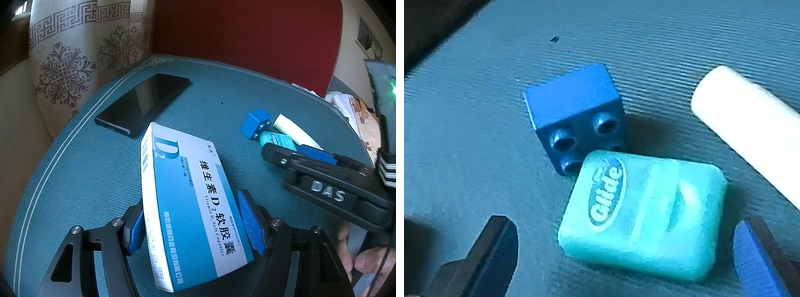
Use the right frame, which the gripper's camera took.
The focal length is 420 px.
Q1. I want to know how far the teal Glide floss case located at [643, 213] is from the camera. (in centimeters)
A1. It's about 12.3 centimeters away.

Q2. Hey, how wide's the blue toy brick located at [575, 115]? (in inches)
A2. That'd be about 1.2 inches.

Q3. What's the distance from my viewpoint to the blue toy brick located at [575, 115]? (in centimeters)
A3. 13.4 centimeters.

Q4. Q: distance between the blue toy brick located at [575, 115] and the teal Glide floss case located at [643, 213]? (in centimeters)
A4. I get 3.8 centimeters.

